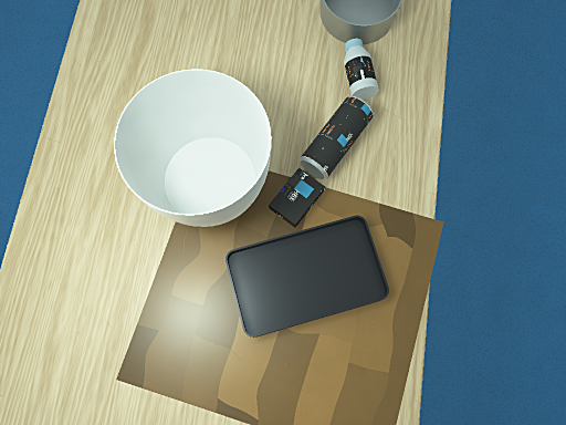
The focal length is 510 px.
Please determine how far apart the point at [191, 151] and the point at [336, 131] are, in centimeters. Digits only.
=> 23
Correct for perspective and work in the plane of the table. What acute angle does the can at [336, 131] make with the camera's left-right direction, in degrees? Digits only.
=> 54
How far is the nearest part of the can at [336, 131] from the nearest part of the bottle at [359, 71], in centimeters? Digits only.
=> 1
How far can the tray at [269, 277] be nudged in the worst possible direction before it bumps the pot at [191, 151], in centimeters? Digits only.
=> 4
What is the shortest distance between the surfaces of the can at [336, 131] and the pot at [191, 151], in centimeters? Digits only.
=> 6
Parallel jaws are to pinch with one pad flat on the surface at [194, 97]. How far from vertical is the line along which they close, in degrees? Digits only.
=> 83
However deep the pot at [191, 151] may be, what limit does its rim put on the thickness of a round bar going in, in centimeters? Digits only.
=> 20
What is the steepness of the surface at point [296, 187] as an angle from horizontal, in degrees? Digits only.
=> 0
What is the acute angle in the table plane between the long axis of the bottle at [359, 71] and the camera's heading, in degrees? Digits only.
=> 10
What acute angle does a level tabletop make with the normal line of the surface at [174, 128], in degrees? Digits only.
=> 15
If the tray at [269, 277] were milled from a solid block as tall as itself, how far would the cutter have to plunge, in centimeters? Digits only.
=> 2
